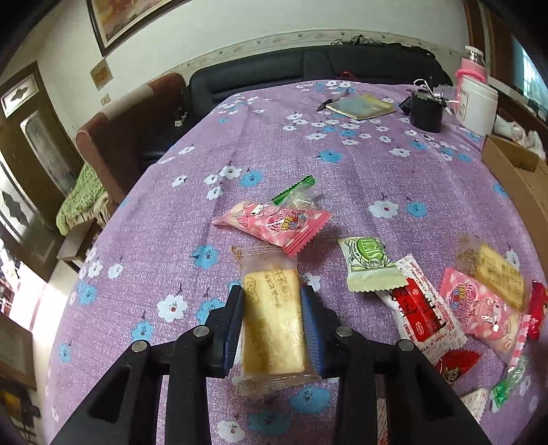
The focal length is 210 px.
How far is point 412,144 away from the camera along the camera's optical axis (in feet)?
0.670

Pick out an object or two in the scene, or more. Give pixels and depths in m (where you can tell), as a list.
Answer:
- pink packet [274,223]: 0.127 m
- green-and-white packet [368,264]: 0.106 m
- purple flowered tablecloth [343,178]: 0.186 m
- brown chair [113,137]: 0.816 m
- yellow biscuit packet [272,325]: 0.104 m
- white jar [476,103]

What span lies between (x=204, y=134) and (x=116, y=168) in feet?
3.128

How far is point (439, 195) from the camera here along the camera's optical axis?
149 mm

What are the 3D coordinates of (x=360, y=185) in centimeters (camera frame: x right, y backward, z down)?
(8.2, -17.7, -4.7)

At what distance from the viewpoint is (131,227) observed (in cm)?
20.5

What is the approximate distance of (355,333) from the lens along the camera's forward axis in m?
0.073

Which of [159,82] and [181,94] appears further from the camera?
[181,94]

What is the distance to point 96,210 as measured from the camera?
3.641ft

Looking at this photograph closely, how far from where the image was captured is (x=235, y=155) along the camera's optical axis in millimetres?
248

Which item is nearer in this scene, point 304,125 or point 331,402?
point 331,402

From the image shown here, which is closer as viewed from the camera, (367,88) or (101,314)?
(101,314)

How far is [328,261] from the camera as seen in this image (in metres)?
0.139

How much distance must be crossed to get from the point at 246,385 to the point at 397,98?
522 millimetres

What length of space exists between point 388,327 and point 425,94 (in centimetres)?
33.7

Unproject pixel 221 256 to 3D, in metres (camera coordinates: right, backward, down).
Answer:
(-0.038, -0.161, 0.016)

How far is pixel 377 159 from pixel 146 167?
1259 millimetres

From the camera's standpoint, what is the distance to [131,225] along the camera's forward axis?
20.7 centimetres
